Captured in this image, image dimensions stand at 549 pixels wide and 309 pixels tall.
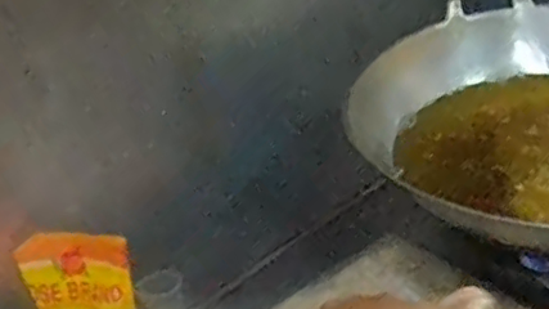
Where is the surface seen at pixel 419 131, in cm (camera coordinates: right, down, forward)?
(19.6, -3.1, 98.6)

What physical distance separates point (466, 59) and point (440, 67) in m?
0.047

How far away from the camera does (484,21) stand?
1078 mm

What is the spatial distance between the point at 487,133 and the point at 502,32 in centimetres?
20.5

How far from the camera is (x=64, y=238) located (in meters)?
0.846

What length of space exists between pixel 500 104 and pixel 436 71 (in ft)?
0.349

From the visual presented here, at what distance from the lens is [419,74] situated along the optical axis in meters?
1.045

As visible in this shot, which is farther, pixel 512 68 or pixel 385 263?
pixel 512 68

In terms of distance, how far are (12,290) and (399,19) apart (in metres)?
0.660

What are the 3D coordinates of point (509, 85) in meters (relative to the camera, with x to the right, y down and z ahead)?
(0.348, -0.103, 1.070)

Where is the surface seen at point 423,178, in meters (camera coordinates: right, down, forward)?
(0.185, 0.029, 0.903)

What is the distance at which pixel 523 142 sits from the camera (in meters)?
0.935

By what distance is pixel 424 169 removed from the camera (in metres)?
0.912

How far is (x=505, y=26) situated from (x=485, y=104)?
144 mm

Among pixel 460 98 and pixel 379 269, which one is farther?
pixel 460 98

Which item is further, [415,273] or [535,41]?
[535,41]

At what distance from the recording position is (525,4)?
107.9 centimetres

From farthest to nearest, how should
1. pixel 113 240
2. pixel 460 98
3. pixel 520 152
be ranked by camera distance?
pixel 460 98, pixel 520 152, pixel 113 240

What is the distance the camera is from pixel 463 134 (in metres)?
0.961

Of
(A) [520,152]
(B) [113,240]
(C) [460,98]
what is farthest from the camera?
(C) [460,98]

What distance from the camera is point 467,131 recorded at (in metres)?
0.965

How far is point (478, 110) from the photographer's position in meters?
1.016

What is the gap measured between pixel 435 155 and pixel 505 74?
24.2 cm
